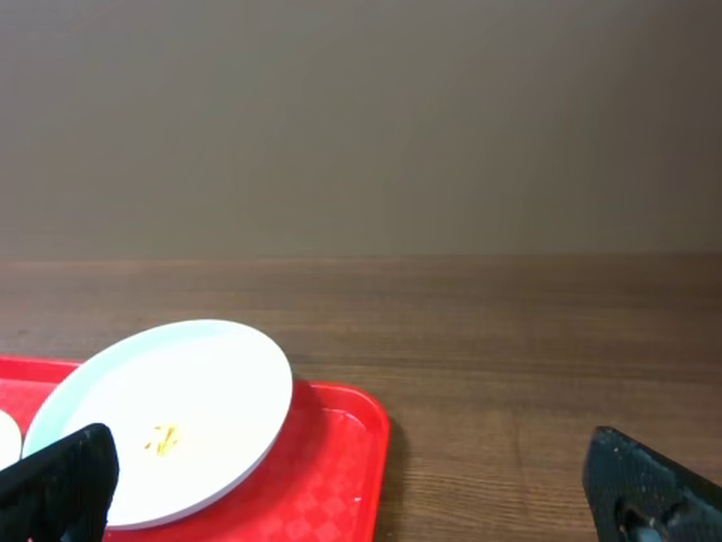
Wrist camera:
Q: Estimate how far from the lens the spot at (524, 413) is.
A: 364 mm
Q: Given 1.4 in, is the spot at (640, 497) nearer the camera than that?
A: No
